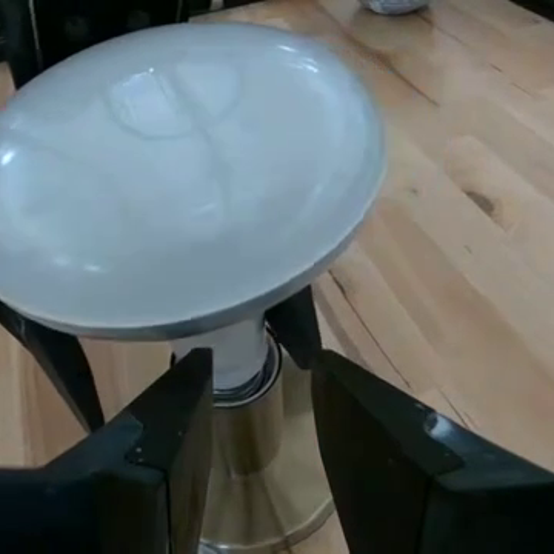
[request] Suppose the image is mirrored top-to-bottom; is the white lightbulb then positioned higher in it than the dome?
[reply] no
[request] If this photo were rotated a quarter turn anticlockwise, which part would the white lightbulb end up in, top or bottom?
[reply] bottom
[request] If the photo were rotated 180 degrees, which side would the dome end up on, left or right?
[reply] right
